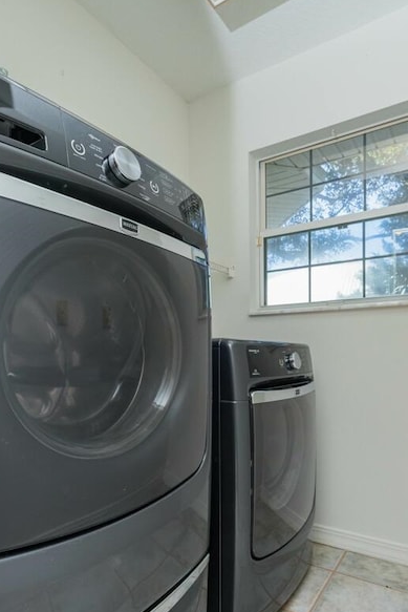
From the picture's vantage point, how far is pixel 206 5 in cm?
184

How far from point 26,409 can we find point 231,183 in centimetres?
193

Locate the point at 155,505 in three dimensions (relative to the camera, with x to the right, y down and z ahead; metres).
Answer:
(-0.09, 0.38, 0.68)

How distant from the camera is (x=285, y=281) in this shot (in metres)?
2.07

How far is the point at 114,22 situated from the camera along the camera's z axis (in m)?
1.94

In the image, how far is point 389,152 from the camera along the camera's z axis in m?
1.89

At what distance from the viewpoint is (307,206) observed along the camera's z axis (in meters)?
2.08

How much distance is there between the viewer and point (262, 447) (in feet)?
3.54

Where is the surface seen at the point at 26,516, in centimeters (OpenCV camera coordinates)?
(-24, 28, 48)

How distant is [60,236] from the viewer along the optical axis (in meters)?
0.59

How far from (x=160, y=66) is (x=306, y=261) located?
4.19 feet

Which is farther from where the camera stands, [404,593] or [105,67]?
[105,67]

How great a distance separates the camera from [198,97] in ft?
7.95

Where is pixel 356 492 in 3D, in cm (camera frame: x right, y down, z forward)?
(71, 87, 162)

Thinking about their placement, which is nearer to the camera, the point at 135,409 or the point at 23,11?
the point at 135,409

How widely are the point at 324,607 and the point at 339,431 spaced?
0.73 meters

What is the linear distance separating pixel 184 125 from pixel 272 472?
2075 mm

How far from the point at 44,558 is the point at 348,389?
1518 mm

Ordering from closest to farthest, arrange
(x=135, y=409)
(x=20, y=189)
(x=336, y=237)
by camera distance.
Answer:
(x=20, y=189), (x=135, y=409), (x=336, y=237)

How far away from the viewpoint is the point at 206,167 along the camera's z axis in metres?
2.34

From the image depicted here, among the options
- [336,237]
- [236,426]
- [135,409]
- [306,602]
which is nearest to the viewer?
[135,409]

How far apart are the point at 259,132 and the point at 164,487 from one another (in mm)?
1951

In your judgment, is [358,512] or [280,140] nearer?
[358,512]
